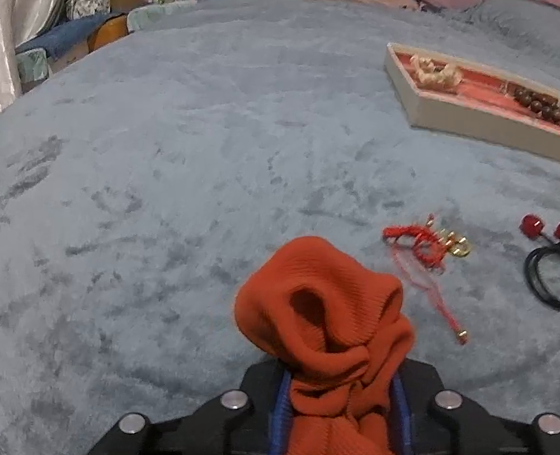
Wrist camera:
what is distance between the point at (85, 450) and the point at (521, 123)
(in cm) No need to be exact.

around 40 centimetres

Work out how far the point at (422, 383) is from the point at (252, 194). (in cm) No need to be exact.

around 16 centimetres

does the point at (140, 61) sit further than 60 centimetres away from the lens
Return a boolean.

false

